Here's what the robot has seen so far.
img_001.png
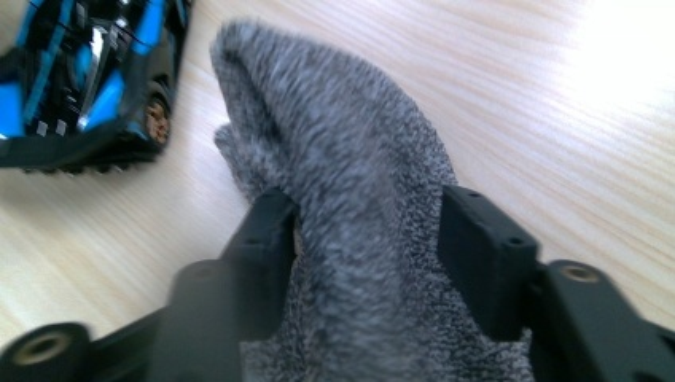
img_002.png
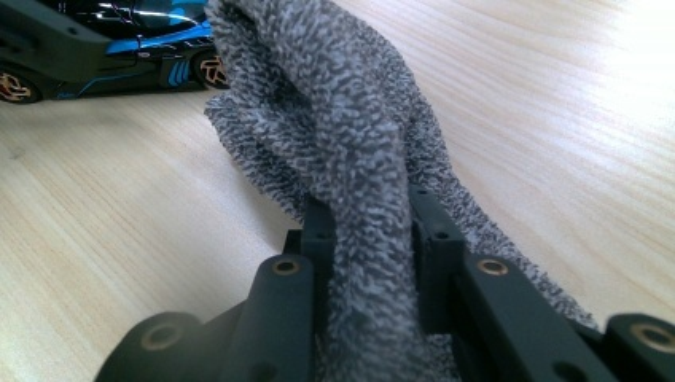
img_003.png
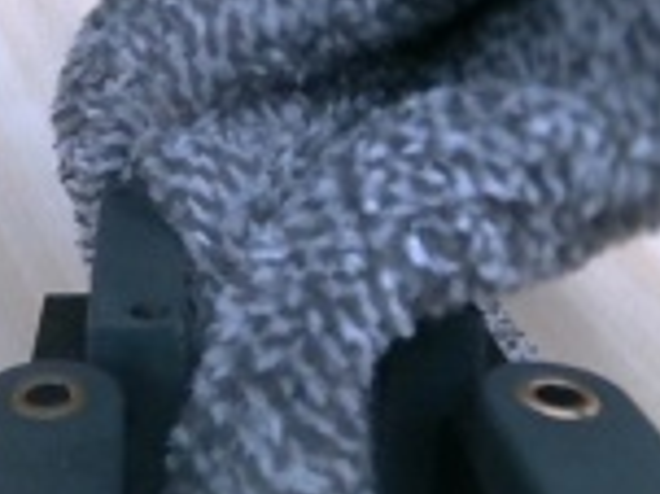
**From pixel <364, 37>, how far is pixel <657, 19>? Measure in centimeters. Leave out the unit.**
2.4

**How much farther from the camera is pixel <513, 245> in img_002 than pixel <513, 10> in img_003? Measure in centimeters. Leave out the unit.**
2.8

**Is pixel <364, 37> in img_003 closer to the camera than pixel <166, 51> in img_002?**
yes

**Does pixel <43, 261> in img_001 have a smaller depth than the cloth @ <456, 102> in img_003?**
no

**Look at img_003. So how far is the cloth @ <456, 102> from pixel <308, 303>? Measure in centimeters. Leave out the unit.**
2.0

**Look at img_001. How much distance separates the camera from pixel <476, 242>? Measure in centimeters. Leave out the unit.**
7.8

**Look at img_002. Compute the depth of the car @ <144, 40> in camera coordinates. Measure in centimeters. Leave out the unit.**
14.4

